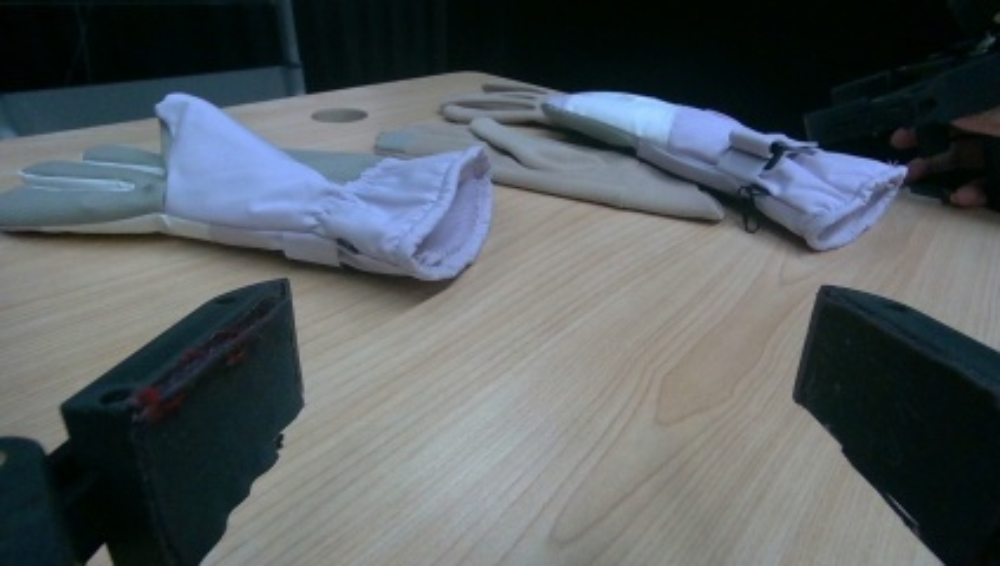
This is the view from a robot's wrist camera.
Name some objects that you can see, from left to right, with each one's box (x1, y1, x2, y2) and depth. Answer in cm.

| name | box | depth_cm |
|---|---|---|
| white and gray glove | [0, 94, 493, 281] | 24.1 |
| beige glove | [375, 118, 724, 222] | 35.3 |
| white and gray glove | [542, 92, 906, 250] | 27.6 |

